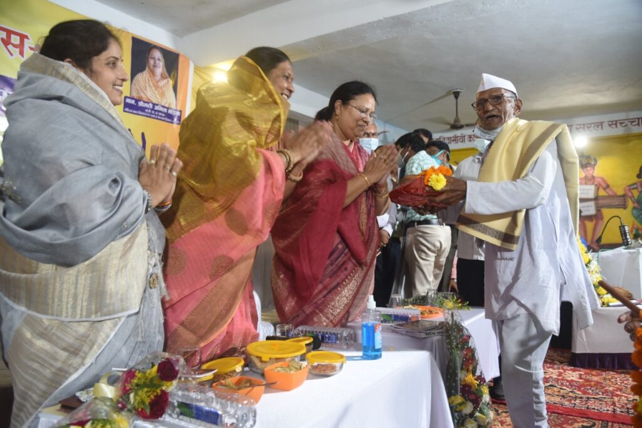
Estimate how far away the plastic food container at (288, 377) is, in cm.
116.7
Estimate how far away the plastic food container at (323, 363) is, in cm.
129.3
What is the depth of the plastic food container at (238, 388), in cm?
108.8
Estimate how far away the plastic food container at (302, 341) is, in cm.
145.8
